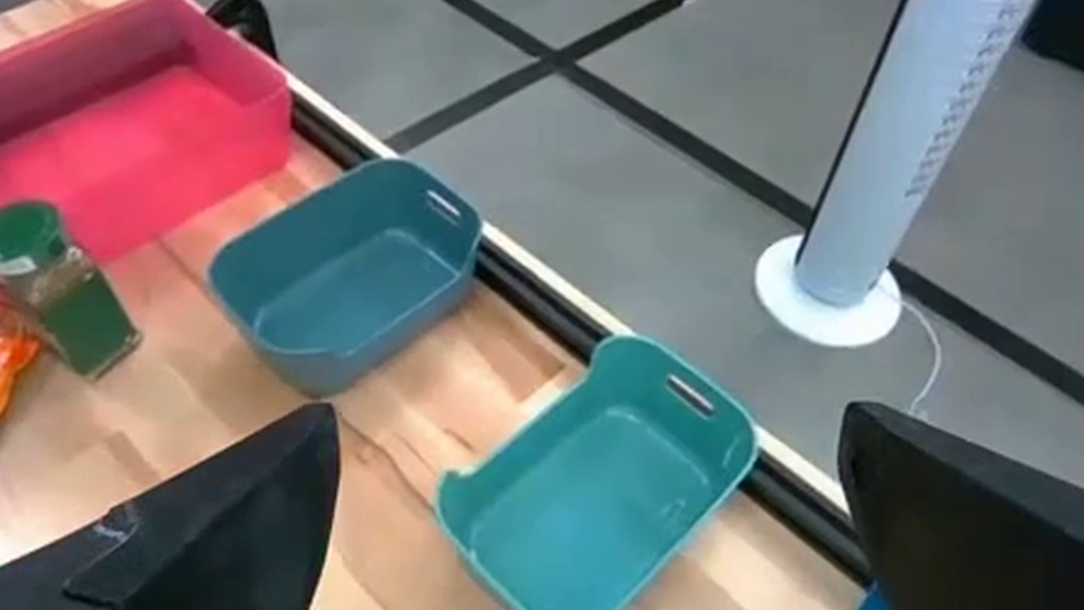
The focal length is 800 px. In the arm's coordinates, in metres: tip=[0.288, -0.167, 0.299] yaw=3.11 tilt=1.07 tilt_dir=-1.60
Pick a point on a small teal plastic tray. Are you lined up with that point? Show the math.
Small teal plastic tray: at (567, 520)
Where the gripper would land if lowered straight down: below the image
Offset right in the image ≈ 0.008 m
Offset up in the image ≈ 0.137 m
Image right, in the arm's axes = (cos(yaw), sin(yaw)) = (cos(3.11), sin(3.11)) = (-1.000, 0.032)
Image up, in the arm's axes = (-sin(yaw), cos(yaw)) = (-0.032, -1.000)
Move = offset right × image right + offset up × image up = 0.008 × (-1.000, 0.032) + 0.137 × (-0.032, -1.000) = (-0.012, -0.137) m
New position = tip + move = (0.288, -0.167) + (-0.012, -0.137) = (0.276, -0.304) m
Distance to move = √((-0.012)² + (-0.137)²) = 0.138 m
Lined up (within 0.02 m)? 0.138 ≥ 0.02, so no
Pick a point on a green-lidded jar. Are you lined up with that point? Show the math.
Green-lidded jar: at (40, 267)
Where the gripper would land if lowered straight down: below the image
Offset right in the image ≈ -0.269 m
Offset up in the image ≈ 0.230 m
Image right, in the arm's axes = (cos(yaw), sin(yaw)) = (cos(3.11), sin(3.11)) = (-1.000, 0.032)
Image up, in the arm's axes = (-sin(yaw), cos(yaw)) = (-0.032, -1.000)
Move = offset right × image right + offset up × image up = -0.269 × (-1.000, 0.032) + 0.230 × (-0.032, -1.000) = (0.262, -0.239) m
New position = tip + move = (0.288, -0.167) + (0.262, -0.239) = (0.550, -0.406) m
Distance to move = √(0.262² + (-0.239)²) = 0.355 m
Lined up (within 0.02 m)? 0.355 ≥ 0.02, so no
